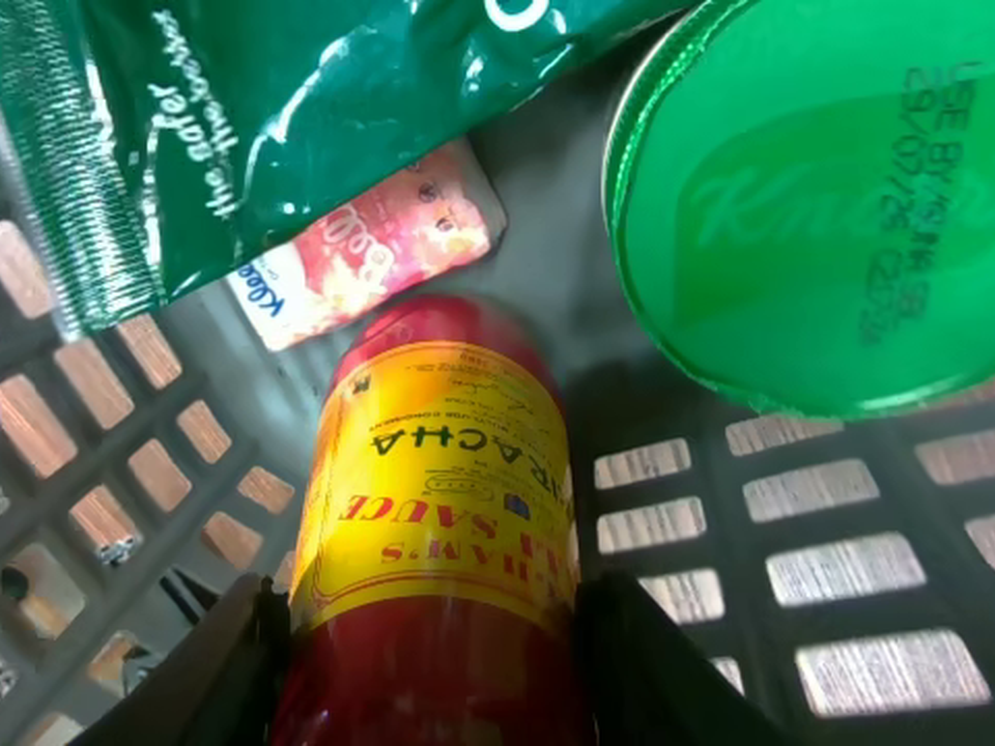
1. Starting from the middle of the photo, should the arm slide left or right to touch the round green lid at column 850, row 173? Format: JSON
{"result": "right"}
2. If a gradient fades the image to black at its bottom edge, which of the yellow label at column 440, row 500 or the green foil pouch at column 210, row 115 would be dimmed more? Format: JSON
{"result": "the yellow label"}
3. In the camera's view, should the gripper head left or right to get from the green foil pouch at column 210, row 115 to the round green lid at column 850, row 173? Format: JSON
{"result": "right"}
4. Once the image is turned upside down by a half-turn rotation, is the green foil pouch at column 210, row 115 on the left or right of the small pink packet at column 421, row 224? Format: JSON
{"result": "right"}
5. Using the usual image convention with the origin at the top-left corner, which has a smaller row index: the round green lid at column 850, row 173 or the yellow label at column 440, row 500? Format: JSON
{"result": "the round green lid"}
6. If a depth cutoff kept only the closer of the yellow label at column 440, row 500 and the small pink packet at column 421, row 224, would the yellow label at column 440, row 500 be kept? Format: JSON
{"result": "yes"}
